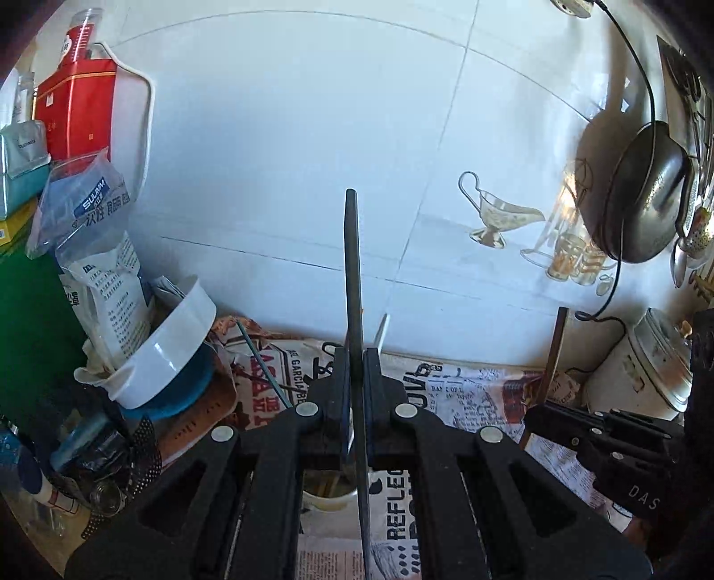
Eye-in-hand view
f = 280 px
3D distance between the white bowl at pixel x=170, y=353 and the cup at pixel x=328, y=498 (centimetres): 20
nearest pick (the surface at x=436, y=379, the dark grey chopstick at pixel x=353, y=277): dark grey chopstick at pixel x=353, y=277
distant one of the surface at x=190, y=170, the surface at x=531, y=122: surface at x=190, y=170
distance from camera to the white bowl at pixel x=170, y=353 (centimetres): 21
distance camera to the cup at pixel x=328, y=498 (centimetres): 19
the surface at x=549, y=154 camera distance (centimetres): 24
